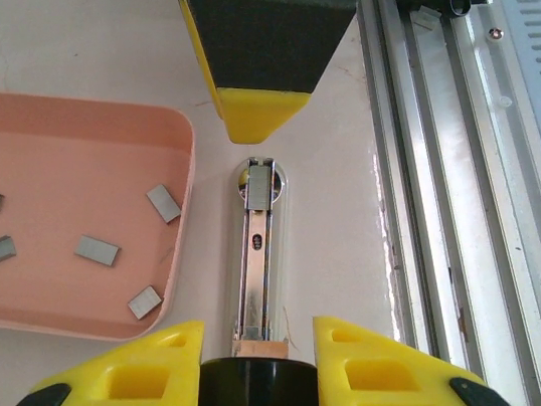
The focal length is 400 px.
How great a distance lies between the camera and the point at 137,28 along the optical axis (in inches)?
11.60

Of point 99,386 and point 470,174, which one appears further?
point 470,174

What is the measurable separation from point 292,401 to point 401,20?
12.31 inches

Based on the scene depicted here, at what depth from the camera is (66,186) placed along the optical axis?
25.5 centimetres

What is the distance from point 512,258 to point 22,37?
0.38 metres

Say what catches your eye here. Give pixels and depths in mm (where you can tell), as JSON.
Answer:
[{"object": "small grey block", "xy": [257, 181]}, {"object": "pink rectangular plastic tray", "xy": [52, 118], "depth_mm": 244}, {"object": "aluminium rail", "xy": [454, 204], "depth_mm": 260}, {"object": "open silver metal stapler", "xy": [257, 254], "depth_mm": 240}]

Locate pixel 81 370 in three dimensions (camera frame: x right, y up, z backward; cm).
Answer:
(-3.3, -2.9, -6.7)

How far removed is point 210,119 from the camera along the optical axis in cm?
27.3

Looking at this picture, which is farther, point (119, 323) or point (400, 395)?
point (119, 323)

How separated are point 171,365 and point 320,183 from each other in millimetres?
202

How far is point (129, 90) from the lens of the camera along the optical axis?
27.8cm

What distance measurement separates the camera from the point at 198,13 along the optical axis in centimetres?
12.1

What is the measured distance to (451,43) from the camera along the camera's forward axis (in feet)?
0.97

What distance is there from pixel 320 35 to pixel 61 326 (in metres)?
0.21

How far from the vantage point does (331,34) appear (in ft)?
0.44

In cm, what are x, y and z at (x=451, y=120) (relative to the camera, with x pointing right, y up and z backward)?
(12.5, 5.8, -27.8)

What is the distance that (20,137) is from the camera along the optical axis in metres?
0.26

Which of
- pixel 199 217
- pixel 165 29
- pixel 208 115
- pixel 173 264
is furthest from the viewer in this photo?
pixel 165 29
